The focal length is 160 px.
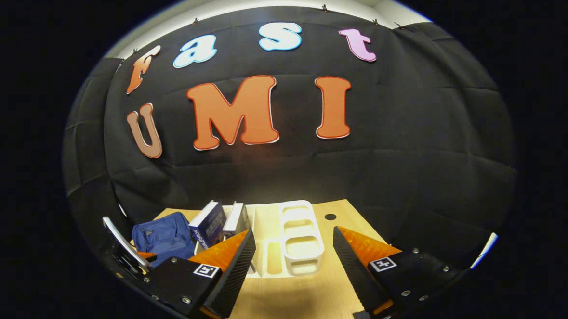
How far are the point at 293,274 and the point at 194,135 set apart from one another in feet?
2.209

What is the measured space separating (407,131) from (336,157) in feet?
1.390

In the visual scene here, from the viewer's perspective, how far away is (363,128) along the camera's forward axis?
639 millimetres

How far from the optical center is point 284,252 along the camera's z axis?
1.018ft

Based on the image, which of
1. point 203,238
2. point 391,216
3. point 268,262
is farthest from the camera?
point 391,216

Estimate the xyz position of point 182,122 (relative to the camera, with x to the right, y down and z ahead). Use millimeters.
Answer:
(-423, -179, 524)

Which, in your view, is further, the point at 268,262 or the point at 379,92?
the point at 379,92

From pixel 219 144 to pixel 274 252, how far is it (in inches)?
20.46

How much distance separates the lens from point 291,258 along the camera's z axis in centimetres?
29.1

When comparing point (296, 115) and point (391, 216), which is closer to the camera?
point (296, 115)

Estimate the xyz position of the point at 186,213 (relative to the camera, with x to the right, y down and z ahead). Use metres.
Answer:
(-0.537, 0.328, 0.670)

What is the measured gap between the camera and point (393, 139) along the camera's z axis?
0.642m

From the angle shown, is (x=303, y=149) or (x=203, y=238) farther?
(x=303, y=149)

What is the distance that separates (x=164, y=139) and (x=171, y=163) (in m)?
0.135

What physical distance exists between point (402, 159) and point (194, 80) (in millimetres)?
1056

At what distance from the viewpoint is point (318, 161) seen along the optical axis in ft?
2.214

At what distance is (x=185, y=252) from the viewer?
34.0 cm

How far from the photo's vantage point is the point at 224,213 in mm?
455

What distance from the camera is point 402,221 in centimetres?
68.1

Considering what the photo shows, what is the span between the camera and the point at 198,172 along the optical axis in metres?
0.626

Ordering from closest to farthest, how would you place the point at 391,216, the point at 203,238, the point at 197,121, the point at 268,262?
the point at 203,238, the point at 268,262, the point at 197,121, the point at 391,216

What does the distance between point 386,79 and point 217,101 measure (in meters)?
0.801

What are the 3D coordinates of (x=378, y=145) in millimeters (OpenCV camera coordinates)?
(478, -85, 675)
